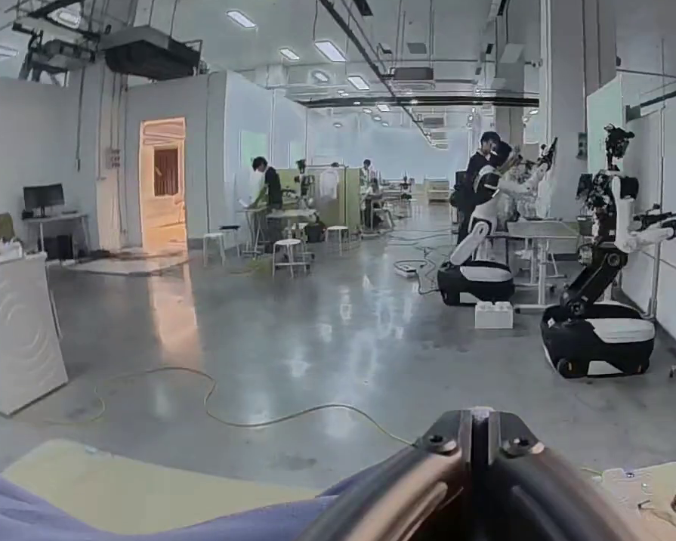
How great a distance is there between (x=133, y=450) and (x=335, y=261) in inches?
173.91

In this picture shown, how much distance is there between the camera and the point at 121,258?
682.7cm

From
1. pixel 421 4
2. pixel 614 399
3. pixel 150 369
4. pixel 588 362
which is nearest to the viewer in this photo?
pixel 614 399

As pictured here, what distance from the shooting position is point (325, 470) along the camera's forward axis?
5.831 ft

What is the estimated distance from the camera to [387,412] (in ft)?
7.31

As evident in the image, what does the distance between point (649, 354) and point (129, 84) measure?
8.63 meters

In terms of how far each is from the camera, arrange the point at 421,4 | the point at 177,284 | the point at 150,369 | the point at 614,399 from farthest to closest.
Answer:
1. the point at 421,4
2. the point at 177,284
3. the point at 150,369
4. the point at 614,399

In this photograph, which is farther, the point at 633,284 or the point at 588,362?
the point at 633,284

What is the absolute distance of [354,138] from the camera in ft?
24.01

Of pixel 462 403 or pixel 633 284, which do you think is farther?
pixel 633 284

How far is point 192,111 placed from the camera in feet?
22.42

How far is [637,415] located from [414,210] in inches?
228.77

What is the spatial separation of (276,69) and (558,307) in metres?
6.76

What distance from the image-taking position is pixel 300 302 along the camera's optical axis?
441.6cm

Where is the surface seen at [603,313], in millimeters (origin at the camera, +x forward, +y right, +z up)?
(2298, 1624, -306)

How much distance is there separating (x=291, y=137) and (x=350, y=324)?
15.177 ft

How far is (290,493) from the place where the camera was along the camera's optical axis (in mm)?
1006

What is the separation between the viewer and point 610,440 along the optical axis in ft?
5.20

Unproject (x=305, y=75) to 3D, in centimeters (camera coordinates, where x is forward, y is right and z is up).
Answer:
(742.6, -76.0, 347.9)

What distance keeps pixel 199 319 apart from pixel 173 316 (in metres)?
0.32

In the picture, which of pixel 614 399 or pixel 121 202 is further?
pixel 121 202

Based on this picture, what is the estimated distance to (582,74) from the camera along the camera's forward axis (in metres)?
4.68

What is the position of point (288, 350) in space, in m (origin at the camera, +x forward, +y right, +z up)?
(3.207, -0.381, -0.590)
